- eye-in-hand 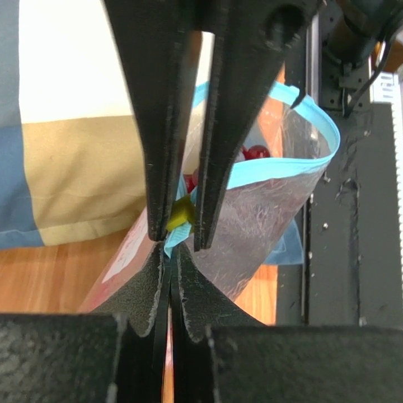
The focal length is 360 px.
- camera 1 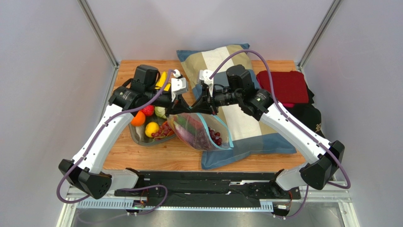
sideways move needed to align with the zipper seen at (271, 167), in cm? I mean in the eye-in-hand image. Right: 4.4 cm.
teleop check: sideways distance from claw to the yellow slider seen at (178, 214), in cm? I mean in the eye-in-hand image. Right: 0.3 cm.
